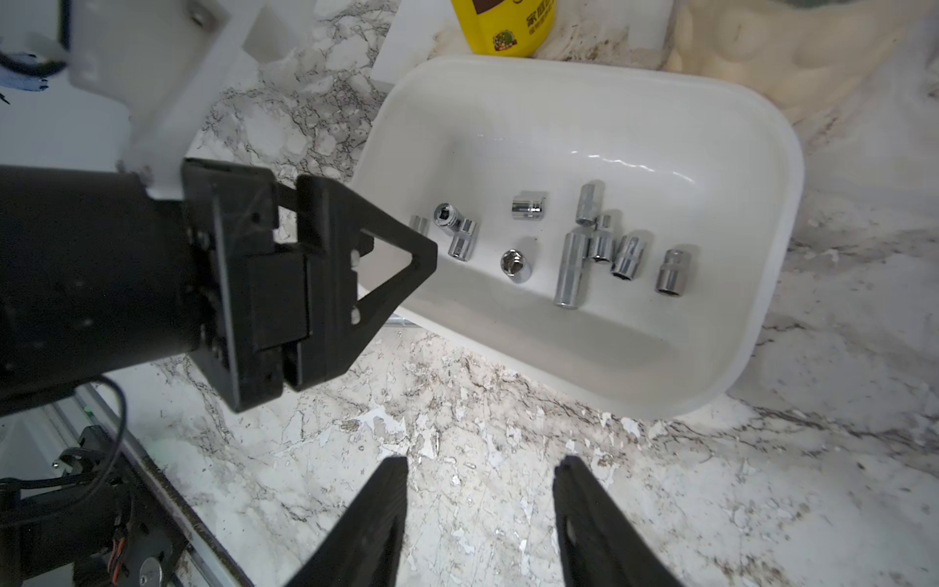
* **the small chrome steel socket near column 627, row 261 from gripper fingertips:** 168 millimetres.
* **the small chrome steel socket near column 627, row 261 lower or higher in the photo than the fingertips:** Higher.
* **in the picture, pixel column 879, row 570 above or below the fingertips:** Below.
